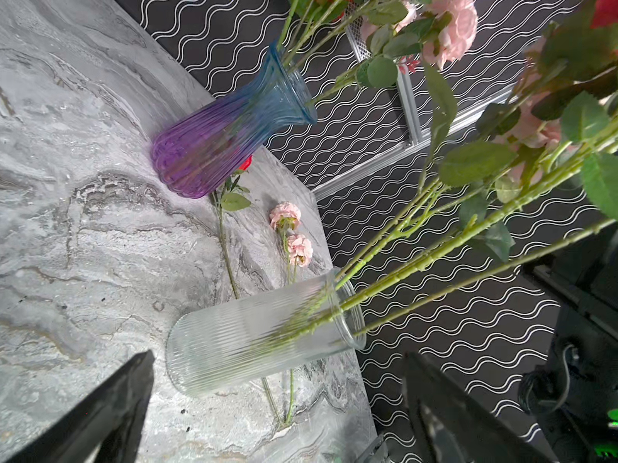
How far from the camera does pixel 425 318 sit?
0.771 meters

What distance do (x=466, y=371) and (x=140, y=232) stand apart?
30.52 inches

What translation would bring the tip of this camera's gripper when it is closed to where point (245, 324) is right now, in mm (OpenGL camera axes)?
(-53, -40, -160)

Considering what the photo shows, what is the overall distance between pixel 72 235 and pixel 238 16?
493 mm

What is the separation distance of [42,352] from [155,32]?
54.1cm

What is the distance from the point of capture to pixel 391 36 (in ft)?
1.046

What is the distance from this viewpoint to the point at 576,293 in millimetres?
218

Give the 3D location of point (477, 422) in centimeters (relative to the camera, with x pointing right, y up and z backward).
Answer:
(3.9, -4.2, -6.9)

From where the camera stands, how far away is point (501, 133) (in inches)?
8.66

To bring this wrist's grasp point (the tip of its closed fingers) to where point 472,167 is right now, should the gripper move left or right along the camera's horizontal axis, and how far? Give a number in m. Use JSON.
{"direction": "right", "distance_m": 0.124}

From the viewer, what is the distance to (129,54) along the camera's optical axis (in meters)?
0.365

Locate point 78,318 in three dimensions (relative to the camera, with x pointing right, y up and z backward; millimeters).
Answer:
(-202, -72, -209)

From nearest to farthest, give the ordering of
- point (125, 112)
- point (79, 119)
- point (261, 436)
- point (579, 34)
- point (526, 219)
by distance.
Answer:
point (579, 34) < point (79, 119) < point (125, 112) < point (261, 436) < point (526, 219)

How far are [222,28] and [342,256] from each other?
0.710 m

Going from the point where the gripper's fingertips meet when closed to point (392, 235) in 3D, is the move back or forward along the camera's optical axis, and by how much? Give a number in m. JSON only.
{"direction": "forward", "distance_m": 0.165}

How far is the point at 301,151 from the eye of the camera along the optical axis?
846 millimetres

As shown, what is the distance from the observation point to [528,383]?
0.315m

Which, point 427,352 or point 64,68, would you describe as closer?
point 64,68

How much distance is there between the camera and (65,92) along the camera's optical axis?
256mm

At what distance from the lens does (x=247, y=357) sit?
250 millimetres

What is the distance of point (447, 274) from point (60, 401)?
2.688 feet

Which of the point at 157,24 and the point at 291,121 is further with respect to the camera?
the point at 157,24

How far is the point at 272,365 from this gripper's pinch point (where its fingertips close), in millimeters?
170

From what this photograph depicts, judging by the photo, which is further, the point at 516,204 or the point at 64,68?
the point at 64,68

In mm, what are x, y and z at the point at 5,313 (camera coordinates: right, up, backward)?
(-224, -57, -168)

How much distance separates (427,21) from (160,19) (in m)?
0.467

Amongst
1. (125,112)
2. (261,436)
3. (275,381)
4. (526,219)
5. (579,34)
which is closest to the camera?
(579,34)
